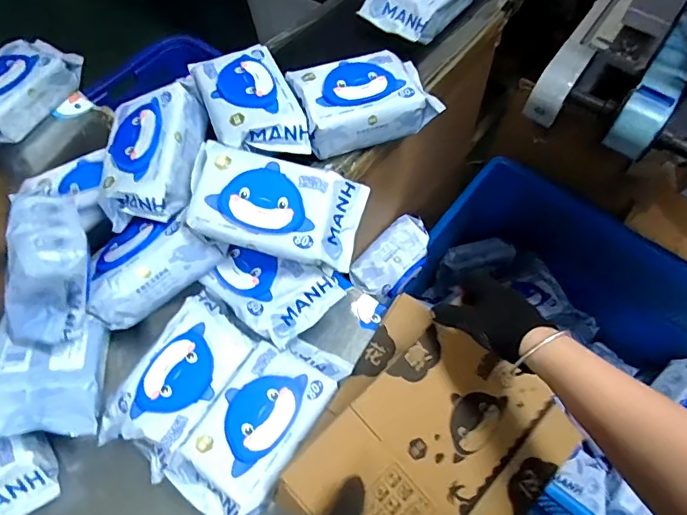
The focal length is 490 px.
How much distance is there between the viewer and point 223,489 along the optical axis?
0.517 meters

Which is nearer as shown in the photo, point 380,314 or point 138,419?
point 138,419

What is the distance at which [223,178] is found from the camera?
0.573 meters

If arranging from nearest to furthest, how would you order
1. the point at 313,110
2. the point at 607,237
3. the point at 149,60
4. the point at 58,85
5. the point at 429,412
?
the point at 429,412 < the point at 313,110 < the point at 58,85 < the point at 607,237 < the point at 149,60

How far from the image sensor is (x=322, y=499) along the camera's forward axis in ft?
1.575

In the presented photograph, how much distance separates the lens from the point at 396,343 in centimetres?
63.3

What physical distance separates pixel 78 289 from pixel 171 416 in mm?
171

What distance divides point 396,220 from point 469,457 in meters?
0.546

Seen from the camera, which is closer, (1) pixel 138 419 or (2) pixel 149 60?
(1) pixel 138 419

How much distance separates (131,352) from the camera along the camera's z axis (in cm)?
68.8

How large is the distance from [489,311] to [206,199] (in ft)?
1.102

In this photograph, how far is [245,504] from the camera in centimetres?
51.1

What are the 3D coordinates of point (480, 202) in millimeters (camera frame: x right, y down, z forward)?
(374, -150, 1345)

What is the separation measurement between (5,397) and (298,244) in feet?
1.125

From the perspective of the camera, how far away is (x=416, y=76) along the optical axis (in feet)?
2.444

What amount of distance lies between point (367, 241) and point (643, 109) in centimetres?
47.5

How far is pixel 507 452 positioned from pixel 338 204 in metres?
0.342

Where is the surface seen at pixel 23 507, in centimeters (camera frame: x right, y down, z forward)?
(-35.4, 27.7, 54.4)

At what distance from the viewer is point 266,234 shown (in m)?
0.568

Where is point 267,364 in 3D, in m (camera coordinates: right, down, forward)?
(-0.089, 0.126, 0.577)

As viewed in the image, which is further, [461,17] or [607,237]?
[607,237]

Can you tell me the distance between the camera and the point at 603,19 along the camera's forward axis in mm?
716

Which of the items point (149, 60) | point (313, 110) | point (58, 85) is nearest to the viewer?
point (313, 110)
